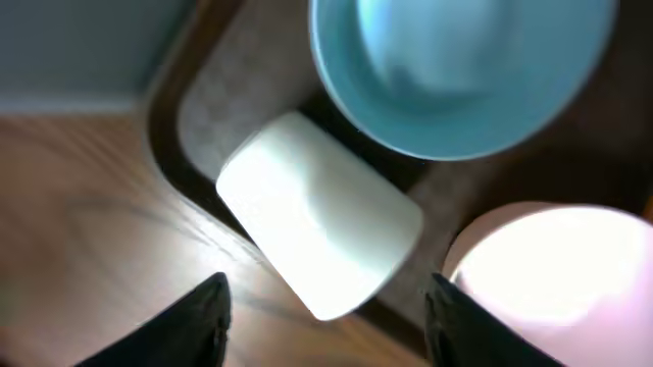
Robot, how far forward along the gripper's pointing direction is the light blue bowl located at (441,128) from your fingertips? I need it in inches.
~3.9 in
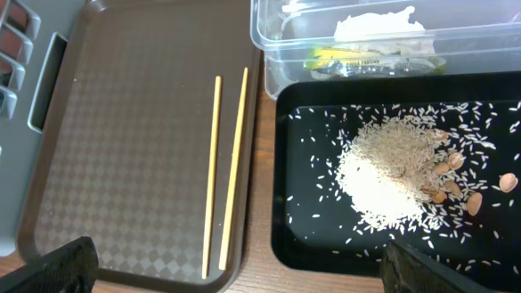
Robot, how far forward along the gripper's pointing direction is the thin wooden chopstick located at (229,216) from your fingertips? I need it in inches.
~7.5 in
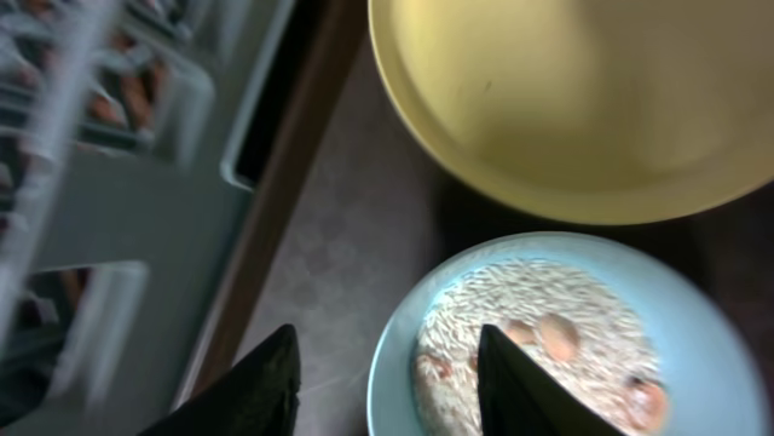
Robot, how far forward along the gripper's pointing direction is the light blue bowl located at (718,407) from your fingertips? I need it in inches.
~1.0 in
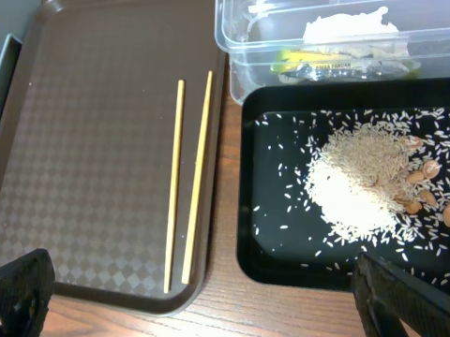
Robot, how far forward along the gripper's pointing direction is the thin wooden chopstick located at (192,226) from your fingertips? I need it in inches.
~7.6 in
